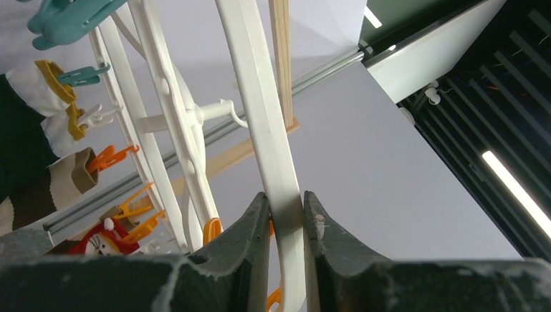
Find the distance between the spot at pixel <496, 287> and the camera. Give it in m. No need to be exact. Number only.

0.03

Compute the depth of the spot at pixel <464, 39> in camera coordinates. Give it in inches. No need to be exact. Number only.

63

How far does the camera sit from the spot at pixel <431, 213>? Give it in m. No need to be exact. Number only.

0.74

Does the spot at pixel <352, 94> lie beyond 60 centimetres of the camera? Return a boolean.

true

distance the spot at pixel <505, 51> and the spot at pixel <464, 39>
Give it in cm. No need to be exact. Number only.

28

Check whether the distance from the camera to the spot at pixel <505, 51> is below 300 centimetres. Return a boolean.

true

